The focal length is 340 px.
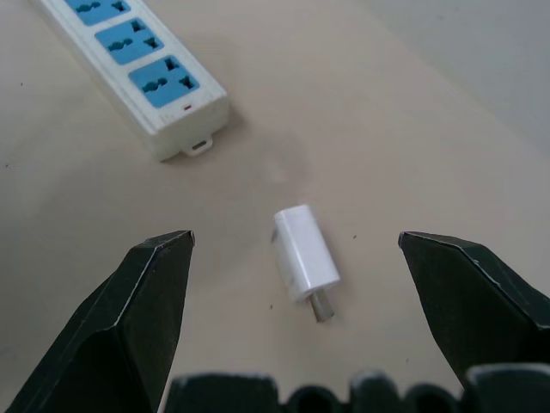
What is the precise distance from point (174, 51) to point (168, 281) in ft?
0.609

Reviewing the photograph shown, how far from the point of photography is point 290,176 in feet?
0.748

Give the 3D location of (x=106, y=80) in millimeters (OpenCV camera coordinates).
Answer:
(-99, -76, 206)

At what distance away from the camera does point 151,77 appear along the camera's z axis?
20.7cm

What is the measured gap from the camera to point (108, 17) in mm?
222

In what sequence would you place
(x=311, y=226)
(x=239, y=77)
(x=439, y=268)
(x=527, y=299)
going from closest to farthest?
(x=527, y=299) → (x=439, y=268) → (x=311, y=226) → (x=239, y=77)

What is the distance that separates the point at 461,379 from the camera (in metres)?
0.074

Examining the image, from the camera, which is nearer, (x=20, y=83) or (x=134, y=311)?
(x=134, y=311)

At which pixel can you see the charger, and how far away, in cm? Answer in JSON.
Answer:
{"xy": [305, 259], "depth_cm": 17.5}

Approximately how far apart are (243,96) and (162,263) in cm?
19.7

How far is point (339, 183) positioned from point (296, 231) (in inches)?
2.53

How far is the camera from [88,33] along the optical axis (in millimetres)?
215

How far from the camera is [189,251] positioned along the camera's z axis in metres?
0.102

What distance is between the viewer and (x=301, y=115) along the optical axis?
0.249m

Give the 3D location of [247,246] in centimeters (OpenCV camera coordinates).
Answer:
(-1.3, 2.5, 20.7)

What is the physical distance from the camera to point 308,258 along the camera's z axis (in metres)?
0.176

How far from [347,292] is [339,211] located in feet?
0.172

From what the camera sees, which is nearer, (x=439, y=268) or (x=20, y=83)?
(x=439, y=268)
